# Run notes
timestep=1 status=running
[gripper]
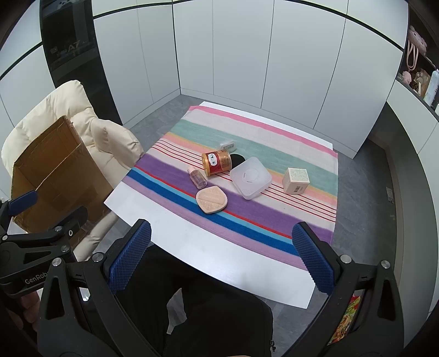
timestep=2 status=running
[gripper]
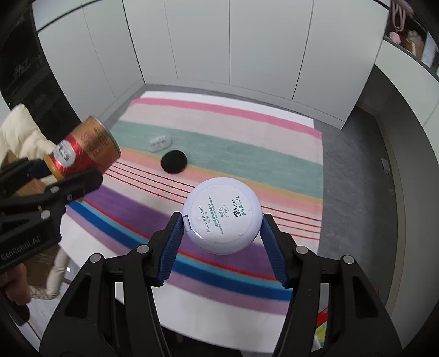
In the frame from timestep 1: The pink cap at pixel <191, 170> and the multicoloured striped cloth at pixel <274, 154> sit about ten inches from each other.
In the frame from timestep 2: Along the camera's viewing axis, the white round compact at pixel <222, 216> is four inches out.
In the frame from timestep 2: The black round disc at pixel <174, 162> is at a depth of thirteen inches.
